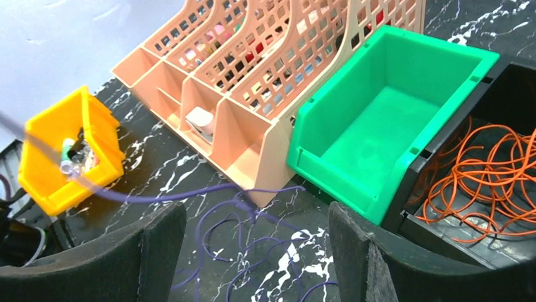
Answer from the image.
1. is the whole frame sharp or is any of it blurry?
Most of it is fairly sharp, but the near end of the purple cable at the left is blurry.
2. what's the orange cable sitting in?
in the black bin
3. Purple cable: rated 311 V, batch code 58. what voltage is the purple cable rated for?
The purple cable is rated for 311 V.
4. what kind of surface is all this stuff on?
It's on a black surface with white marble-style veining.
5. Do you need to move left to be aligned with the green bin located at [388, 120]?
No
